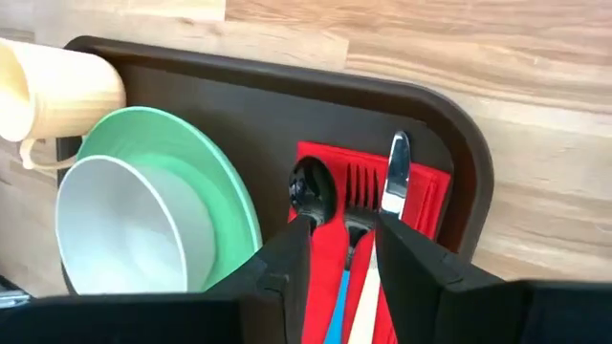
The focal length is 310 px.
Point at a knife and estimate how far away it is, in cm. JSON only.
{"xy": [395, 172], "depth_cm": 22.1}
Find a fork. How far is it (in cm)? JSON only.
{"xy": [358, 186], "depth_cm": 23.7}
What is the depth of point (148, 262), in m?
0.334
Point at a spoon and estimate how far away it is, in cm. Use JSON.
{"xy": [311, 186], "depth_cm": 23.4}
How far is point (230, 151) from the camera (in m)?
0.288
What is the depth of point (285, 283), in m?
0.060
